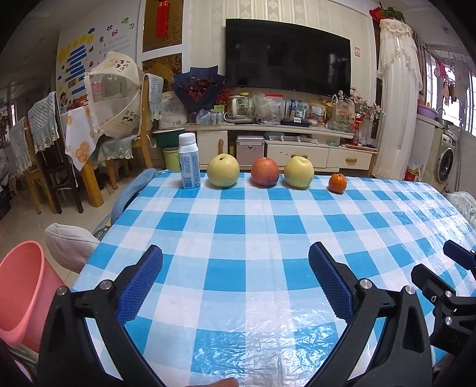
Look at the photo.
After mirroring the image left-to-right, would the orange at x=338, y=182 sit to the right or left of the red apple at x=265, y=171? left
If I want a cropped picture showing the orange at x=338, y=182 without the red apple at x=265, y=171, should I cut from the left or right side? left
